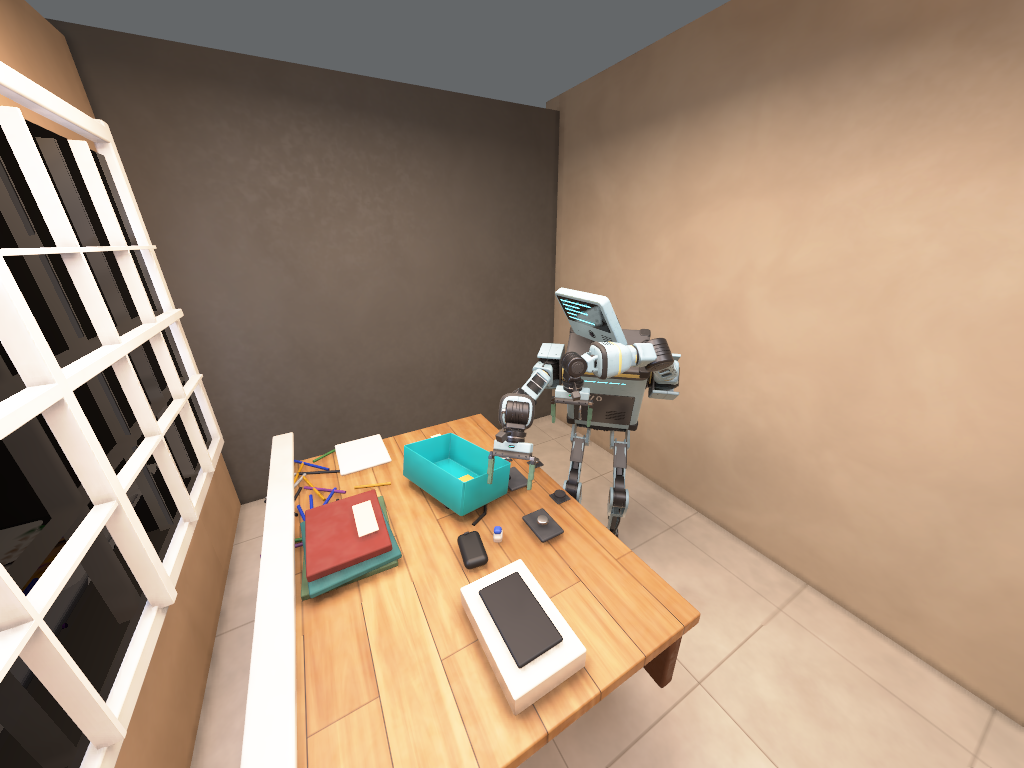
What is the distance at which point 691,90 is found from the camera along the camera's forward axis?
1.813 metres

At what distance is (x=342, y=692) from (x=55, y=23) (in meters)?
2.726

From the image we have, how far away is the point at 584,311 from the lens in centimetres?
135.1

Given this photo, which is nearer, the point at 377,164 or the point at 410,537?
the point at 410,537

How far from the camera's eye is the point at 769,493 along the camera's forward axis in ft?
6.158

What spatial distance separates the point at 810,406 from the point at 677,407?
0.705 m

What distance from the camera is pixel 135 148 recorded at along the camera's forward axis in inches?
66.56

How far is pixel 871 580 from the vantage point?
1570 millimetres

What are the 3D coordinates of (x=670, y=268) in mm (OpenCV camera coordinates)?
(935, -681, 2114)

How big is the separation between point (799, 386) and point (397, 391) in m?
2.435

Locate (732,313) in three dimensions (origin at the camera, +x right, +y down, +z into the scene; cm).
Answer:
(114.2, -36.5, 185.7)

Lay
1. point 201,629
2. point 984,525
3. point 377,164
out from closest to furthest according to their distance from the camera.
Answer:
point 984,525 → point 201,629 → point 377,164

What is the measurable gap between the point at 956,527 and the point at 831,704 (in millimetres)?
802

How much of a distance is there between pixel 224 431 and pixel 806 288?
3.228m

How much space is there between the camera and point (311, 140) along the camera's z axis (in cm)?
199.8

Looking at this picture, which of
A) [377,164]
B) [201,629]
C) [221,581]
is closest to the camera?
[201,629]

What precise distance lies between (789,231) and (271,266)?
2670 millimetres

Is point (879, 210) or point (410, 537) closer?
point (410, 537)

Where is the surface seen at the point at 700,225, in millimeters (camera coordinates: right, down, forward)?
(1004, -844, 1910)

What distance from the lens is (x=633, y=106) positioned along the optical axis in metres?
2.113

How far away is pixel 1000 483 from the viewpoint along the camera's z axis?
1207mm

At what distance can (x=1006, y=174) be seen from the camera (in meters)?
1.079

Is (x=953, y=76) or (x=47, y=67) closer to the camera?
(x=953, y=76)
